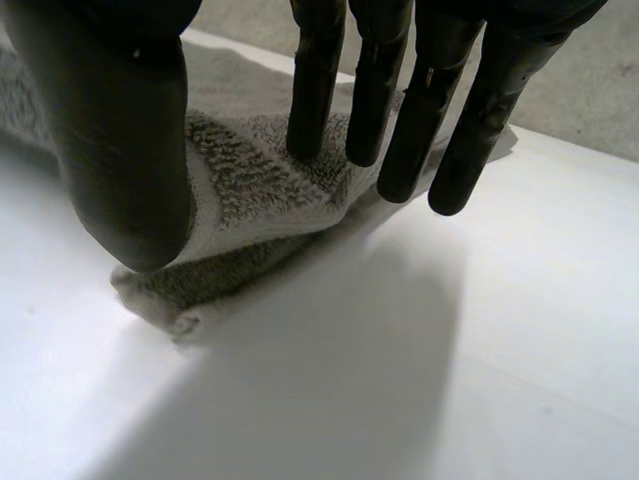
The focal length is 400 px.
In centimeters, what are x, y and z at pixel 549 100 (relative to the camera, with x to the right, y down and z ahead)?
(33.7, -19.6, 56.2)

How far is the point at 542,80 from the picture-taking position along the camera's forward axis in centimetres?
55.5

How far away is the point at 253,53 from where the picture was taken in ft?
2.138

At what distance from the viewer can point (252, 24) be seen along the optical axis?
2.215 ft

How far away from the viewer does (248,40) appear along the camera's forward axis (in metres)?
0.689

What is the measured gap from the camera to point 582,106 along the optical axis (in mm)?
551

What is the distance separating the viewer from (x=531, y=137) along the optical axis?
1.791 feet

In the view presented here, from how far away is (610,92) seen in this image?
0.532 meters

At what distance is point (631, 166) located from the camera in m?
0.524

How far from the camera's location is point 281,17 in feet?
2.140

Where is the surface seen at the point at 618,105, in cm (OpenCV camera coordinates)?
(41.6, -18.0, 53.5)
